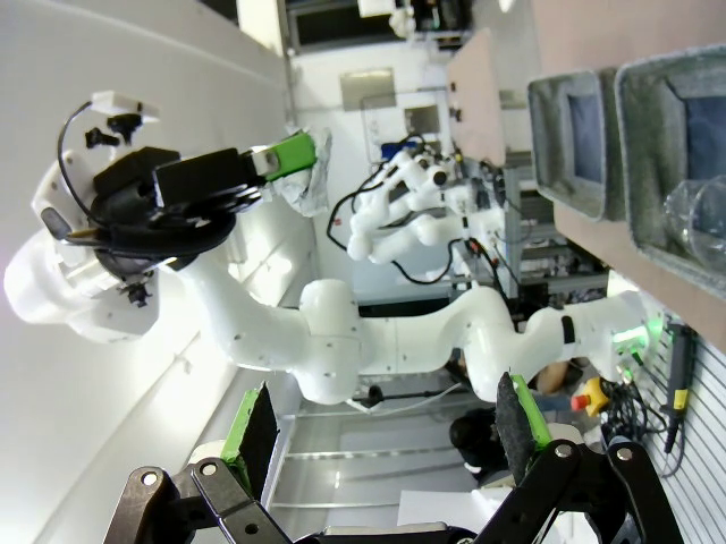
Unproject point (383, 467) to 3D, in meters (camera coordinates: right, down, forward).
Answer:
(0.235, 1.788, 3.738)

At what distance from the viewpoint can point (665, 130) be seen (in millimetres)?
379

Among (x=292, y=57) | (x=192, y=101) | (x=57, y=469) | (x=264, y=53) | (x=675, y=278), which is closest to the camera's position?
(x=675, y=278)

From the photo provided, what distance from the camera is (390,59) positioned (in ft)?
17.292

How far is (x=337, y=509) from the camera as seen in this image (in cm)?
339.0

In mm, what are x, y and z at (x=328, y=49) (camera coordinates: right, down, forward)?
(-444, -3325, 5281)

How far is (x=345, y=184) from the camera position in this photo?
18.906 feet

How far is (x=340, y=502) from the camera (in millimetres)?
3461

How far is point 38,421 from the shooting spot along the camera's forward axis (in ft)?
4.035

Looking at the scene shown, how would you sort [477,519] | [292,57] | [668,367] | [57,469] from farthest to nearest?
[292,57]
[57,469]
[477,519]
[668,367]

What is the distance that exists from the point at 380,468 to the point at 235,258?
236.9 centimetres

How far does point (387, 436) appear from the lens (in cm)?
406.5

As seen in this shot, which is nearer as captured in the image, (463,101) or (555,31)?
(555,31)

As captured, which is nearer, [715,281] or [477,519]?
[715,281]

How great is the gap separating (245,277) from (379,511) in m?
2.381

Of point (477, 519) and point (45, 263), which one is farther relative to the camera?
point (477, 519)

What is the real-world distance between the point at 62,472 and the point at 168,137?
2.095 metres

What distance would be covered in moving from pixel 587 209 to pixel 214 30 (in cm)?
368.0

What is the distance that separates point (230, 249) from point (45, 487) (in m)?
2.280

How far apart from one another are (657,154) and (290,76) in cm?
587.0

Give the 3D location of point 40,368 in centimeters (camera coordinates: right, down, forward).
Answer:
(-128.8, 35.0, 129.6)

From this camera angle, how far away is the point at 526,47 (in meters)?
2.609

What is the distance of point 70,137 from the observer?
1.537 meters
